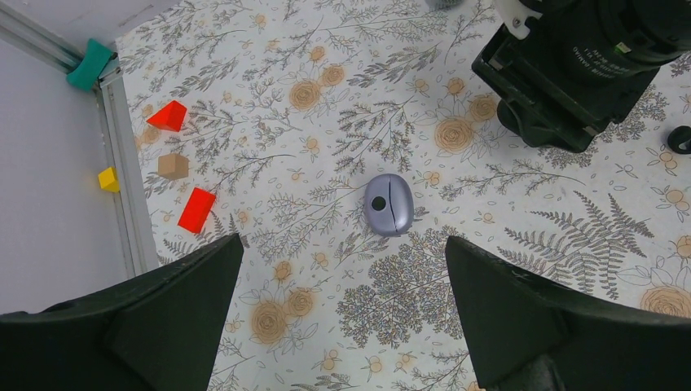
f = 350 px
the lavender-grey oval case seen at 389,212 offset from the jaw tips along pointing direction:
12.8 centimetres
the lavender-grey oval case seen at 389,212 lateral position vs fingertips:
Right by 4.3 centimetres
